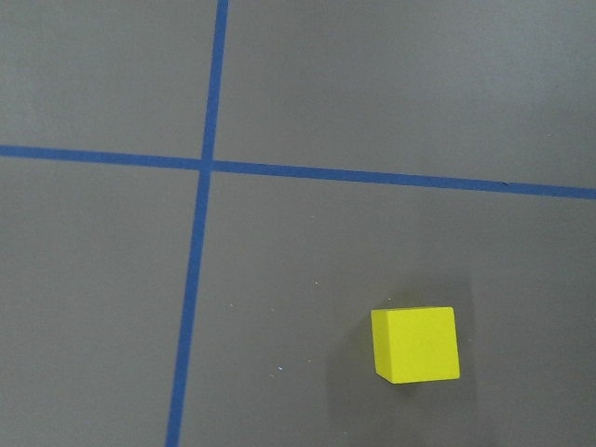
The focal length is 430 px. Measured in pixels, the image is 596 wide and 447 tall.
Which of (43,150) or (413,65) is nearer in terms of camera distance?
(43,150)

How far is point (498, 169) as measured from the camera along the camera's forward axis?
383 millimetres

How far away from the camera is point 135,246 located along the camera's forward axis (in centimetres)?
33.2

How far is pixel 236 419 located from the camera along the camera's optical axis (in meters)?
0.32

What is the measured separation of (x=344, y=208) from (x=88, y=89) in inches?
9.05

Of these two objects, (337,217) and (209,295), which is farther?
(337,217)

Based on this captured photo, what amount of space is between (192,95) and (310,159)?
112mm

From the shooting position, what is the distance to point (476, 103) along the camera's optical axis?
393mm

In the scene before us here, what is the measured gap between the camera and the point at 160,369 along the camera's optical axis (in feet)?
1.04

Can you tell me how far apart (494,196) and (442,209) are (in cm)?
5.0

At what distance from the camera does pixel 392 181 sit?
368 millimetres

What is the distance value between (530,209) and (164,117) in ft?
1.06

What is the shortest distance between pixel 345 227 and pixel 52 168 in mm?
235

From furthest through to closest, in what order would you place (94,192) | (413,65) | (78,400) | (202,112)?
1. (413,65)
2. (202,112)
3. (94,192)
4. (78,400)

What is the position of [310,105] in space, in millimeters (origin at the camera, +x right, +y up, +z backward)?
(11, 103, -372)

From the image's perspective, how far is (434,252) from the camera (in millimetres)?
360

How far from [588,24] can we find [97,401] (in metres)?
0.55

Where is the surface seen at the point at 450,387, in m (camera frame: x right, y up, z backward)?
(0.120, -0.128, -0.341)

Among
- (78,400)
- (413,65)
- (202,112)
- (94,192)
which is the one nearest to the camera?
(78,400)

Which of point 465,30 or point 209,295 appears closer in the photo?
point 209,295

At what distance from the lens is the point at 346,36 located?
0.39 m

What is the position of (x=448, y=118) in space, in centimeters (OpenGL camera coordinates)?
(13.4, 9.5, -38.6)

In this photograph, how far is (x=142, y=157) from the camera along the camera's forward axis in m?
0.35
